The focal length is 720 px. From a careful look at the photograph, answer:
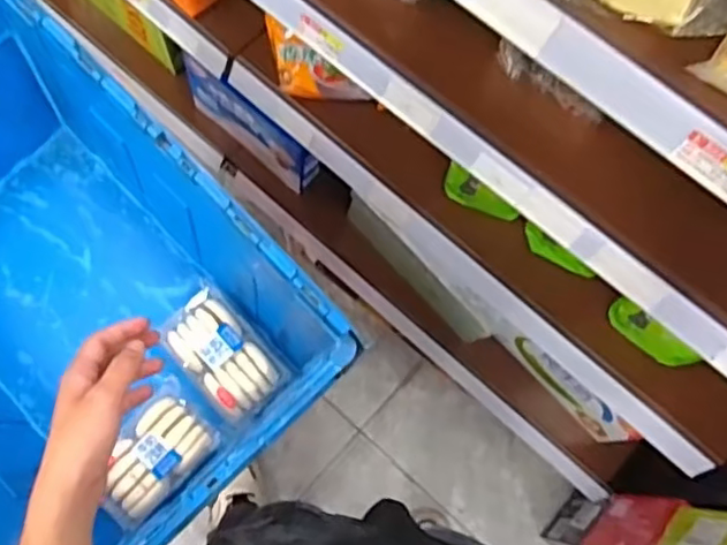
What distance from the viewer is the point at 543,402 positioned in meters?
1.43

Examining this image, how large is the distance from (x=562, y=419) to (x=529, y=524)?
0.23 metres

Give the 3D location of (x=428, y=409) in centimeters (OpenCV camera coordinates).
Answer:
(12.6, 27.9, 149.0)

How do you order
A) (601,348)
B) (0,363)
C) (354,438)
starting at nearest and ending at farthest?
(0,363)
(601,348)
(354,438)

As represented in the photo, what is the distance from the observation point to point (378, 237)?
1.35 metres

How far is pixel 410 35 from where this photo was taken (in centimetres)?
88.9

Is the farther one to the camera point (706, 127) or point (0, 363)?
point (0, 363)

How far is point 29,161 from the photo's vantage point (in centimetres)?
104.4

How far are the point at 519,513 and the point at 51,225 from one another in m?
1.03

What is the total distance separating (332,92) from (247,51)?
0.15 m

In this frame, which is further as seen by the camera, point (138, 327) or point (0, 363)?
point (0, 363)

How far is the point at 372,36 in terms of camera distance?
35.71 inches

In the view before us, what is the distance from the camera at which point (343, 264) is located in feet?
4.90

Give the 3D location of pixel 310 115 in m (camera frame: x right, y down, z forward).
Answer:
(-0.085, -0.241, 1.125)

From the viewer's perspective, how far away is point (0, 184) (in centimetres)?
101.9

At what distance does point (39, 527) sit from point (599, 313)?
84.9 cm

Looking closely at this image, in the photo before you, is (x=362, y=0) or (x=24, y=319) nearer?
(x=362, y=0)

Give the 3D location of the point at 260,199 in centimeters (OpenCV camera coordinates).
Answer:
(-21.3, -14.9, 148.0)

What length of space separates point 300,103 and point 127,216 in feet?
1.03

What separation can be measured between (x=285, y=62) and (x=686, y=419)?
29.97 inches

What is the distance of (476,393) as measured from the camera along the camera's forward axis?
4.888 ft

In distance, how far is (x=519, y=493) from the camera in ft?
4.81

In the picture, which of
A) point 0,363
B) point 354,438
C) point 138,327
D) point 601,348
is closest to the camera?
point 138,327
